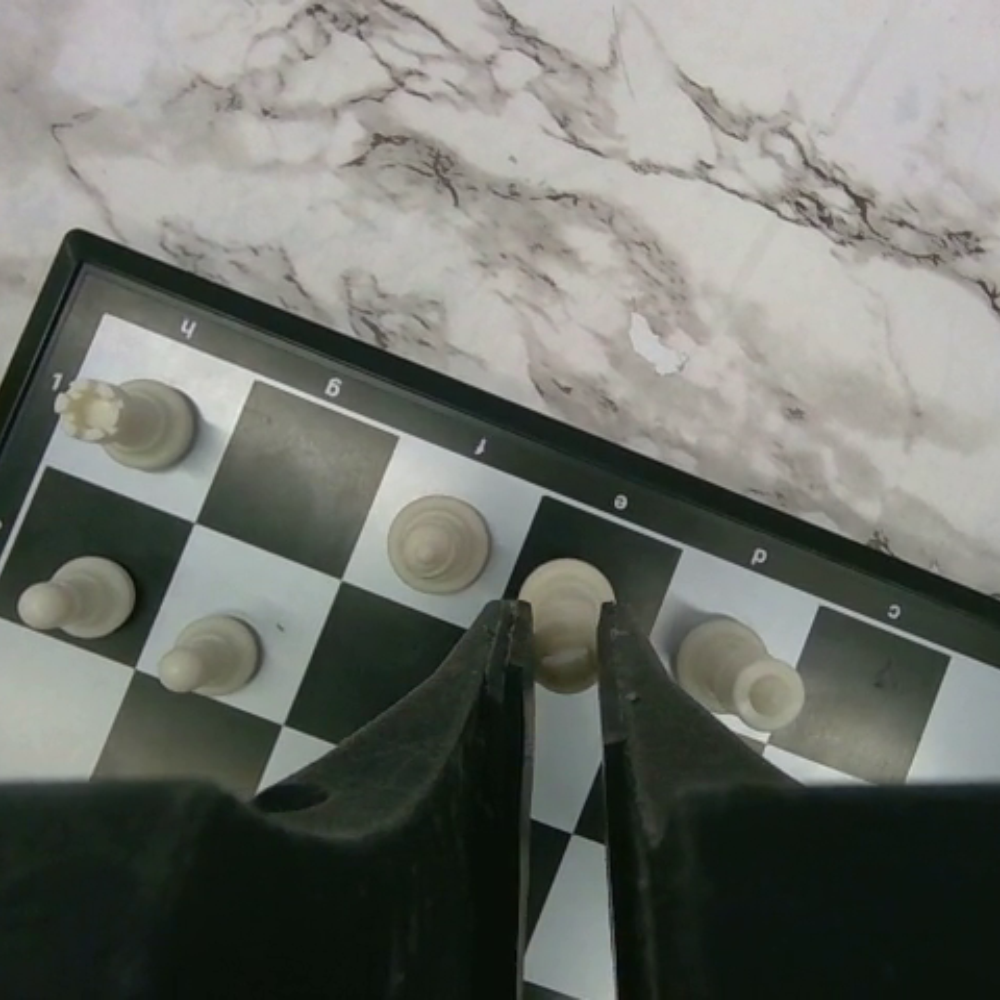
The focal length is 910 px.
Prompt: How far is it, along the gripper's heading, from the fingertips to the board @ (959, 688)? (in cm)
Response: Roughly 1.4 cm ahead of the tips.

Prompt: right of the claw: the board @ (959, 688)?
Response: Yep

